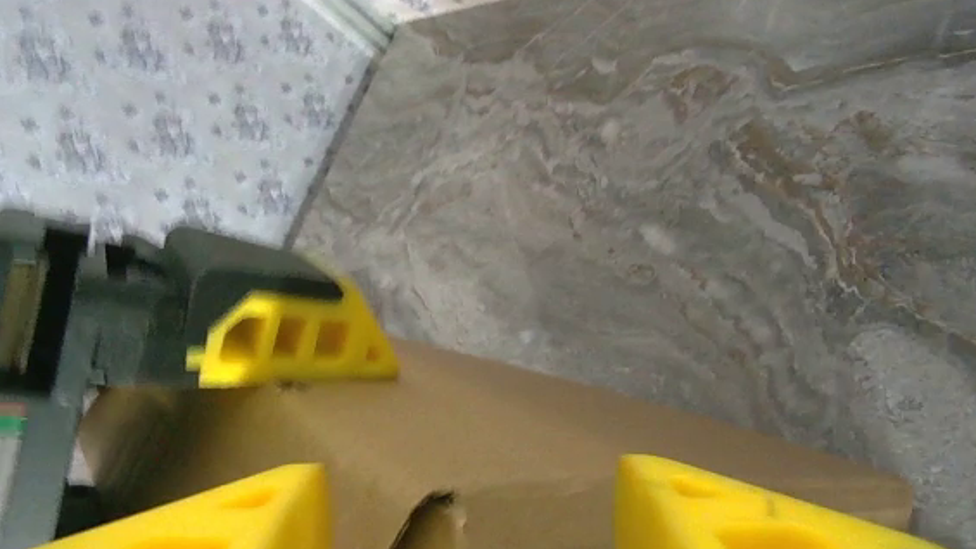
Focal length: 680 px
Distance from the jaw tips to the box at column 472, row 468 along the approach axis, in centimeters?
2.0
